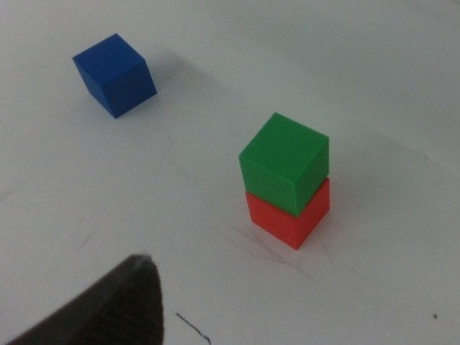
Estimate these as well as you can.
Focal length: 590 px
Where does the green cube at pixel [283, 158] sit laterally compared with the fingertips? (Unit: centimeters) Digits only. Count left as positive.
+2.5

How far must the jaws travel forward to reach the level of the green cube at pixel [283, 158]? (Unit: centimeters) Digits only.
30.0

